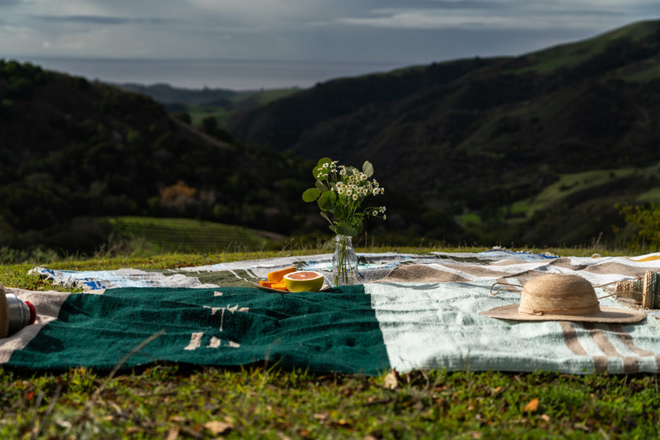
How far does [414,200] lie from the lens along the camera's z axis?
6544 cm

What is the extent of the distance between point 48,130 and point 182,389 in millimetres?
60839

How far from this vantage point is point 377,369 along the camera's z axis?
295cm

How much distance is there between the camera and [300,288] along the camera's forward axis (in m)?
4.44

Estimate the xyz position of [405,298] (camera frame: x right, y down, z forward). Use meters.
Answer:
(0.59, 0.62, 4.14)

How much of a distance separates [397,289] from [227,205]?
162ft

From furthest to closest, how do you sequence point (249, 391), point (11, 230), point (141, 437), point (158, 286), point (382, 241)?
point (11, 230) → point (382, 241) → point (158, 286) → point (249, 391) → point (141, 437)

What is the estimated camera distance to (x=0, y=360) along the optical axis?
3002mm

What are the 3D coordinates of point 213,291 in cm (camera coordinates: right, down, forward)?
(-95, 58, 425)

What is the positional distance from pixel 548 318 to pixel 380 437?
1.71m

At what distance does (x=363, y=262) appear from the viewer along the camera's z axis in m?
6.11

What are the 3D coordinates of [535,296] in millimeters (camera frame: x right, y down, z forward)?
(1399, 523, 3561)

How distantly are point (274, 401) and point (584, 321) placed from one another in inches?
85.2

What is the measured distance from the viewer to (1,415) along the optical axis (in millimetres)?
2520

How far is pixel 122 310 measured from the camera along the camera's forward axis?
3.79 m

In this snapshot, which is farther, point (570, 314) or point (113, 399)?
point (570, 314)

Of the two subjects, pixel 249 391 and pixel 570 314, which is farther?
pixel 570 314

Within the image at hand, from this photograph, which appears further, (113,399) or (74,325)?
(74,325)

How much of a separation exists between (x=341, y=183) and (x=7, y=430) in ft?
9.28

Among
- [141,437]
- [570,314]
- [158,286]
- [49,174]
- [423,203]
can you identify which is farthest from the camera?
[423,203]

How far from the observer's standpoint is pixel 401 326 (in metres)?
3.54

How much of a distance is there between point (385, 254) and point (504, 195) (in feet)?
238

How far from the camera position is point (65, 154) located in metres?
52.1
